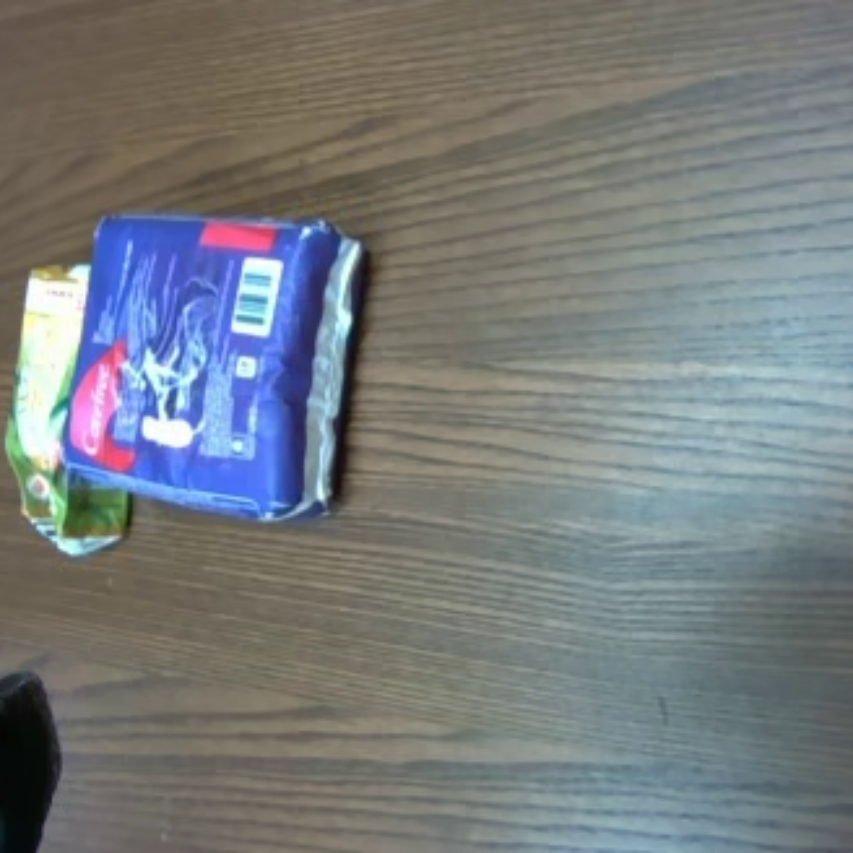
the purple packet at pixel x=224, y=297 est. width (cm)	13
